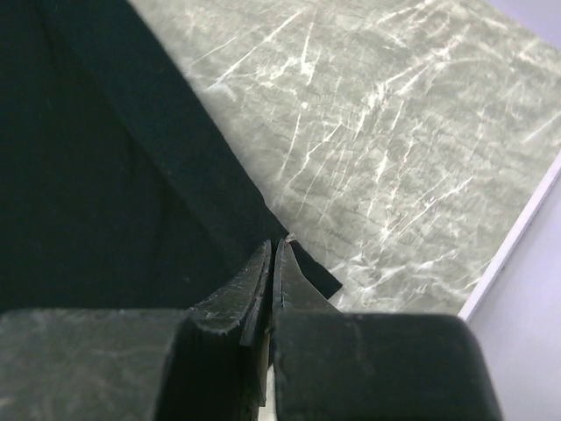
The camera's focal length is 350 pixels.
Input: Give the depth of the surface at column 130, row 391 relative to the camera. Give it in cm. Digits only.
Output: 2.9
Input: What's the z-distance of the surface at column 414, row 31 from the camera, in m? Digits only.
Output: 0.285
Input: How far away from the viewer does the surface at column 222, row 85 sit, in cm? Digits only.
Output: 27.4
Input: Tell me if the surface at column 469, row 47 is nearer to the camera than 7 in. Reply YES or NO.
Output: NO.
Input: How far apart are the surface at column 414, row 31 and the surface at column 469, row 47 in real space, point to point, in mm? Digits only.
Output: 48
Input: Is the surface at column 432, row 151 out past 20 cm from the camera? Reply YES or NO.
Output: YES.
